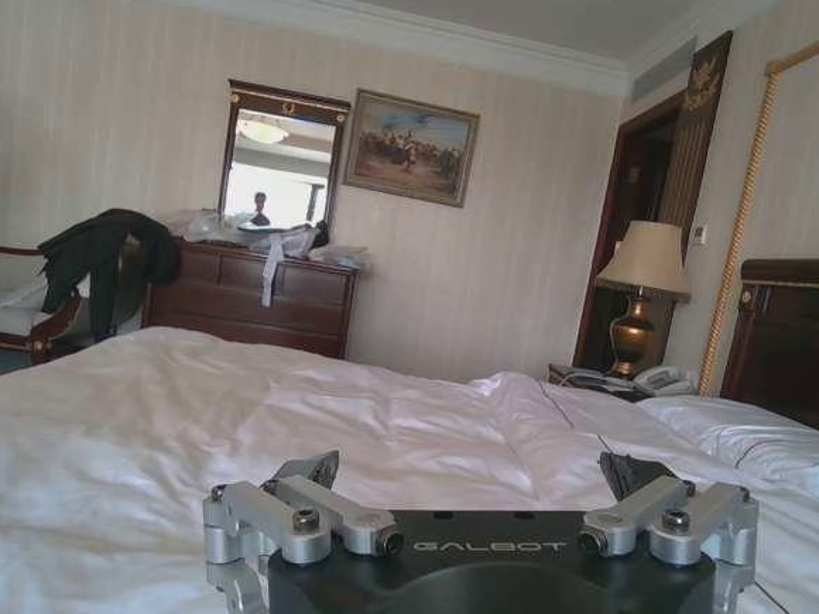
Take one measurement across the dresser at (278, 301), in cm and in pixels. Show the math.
Actual size ≈ 101.1 cm
Edges: (174, 283), (349, 314)
Apparent size = √((349 - 174)² + (314 - 283)²) = 178 px
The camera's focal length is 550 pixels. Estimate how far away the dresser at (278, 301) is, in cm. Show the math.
Distance = focal length × actual size / apparent size = 550 × 101.1 / 178 = 312.4 cm
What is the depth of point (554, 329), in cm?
393.4
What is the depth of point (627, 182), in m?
3.705
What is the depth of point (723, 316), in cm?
231.0
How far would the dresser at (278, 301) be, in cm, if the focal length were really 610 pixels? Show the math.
Distance = focal length × actual size / apparent size = 610 × 101.1 / 178 = 346.5 cm
